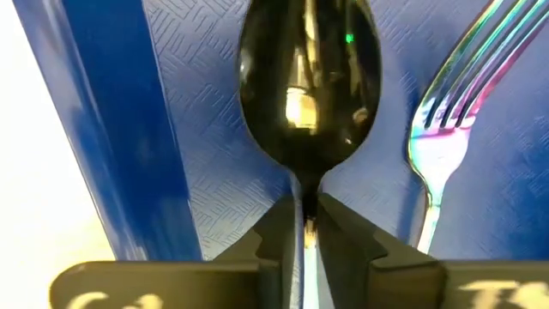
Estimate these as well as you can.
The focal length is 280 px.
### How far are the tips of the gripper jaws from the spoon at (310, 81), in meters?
Estimated at 0.049 m.

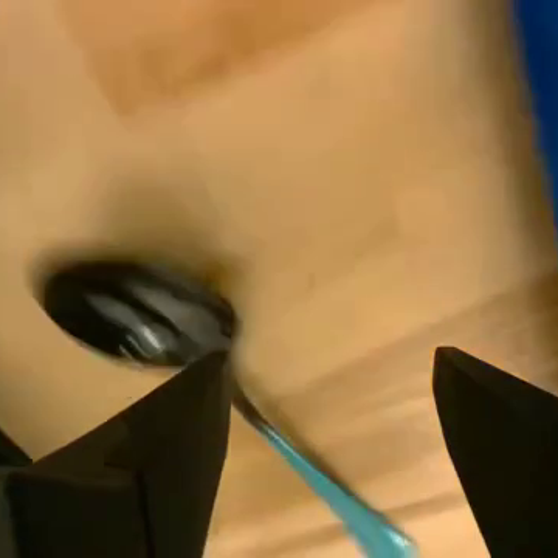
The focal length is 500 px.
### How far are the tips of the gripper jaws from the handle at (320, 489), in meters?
Estimated at 0.125 m.

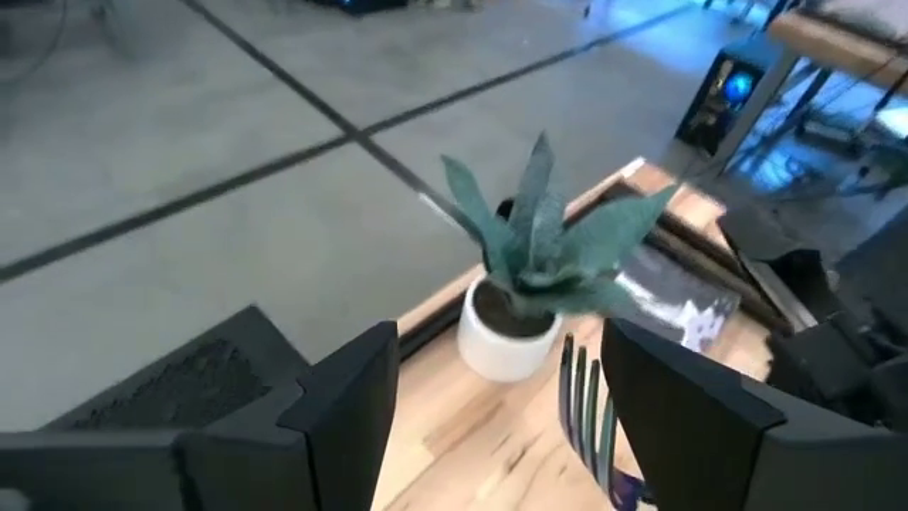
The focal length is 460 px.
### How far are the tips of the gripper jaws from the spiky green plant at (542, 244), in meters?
Estimated at 0.300 m.

